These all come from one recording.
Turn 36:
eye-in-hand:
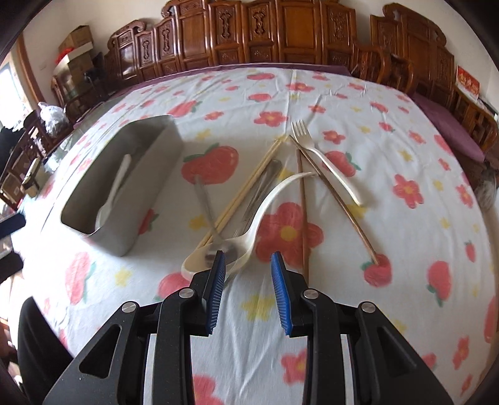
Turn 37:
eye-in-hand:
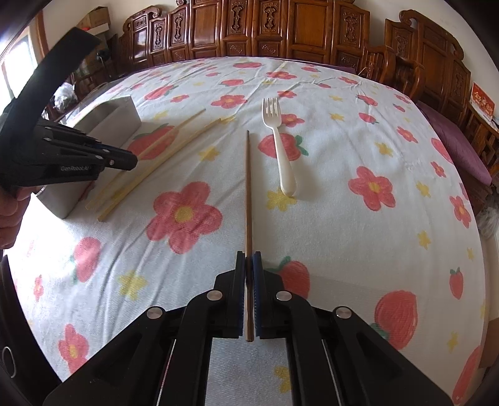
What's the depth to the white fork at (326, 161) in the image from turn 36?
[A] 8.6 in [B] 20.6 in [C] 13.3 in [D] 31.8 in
A

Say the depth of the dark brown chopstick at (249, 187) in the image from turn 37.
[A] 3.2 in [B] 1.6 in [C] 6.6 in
C

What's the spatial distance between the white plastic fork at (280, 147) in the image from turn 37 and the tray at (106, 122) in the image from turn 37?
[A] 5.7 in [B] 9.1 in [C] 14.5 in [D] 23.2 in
B

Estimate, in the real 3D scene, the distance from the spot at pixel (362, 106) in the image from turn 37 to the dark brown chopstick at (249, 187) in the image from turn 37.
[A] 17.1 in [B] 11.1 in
B

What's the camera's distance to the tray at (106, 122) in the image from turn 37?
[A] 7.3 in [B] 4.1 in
A

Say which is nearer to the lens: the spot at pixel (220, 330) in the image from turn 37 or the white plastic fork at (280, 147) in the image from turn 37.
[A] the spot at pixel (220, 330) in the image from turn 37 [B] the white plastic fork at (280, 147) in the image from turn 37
A

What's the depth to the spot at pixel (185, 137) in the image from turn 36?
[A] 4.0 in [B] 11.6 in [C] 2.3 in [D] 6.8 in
B

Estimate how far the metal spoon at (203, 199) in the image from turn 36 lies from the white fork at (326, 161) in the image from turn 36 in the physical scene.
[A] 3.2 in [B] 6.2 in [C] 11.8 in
B

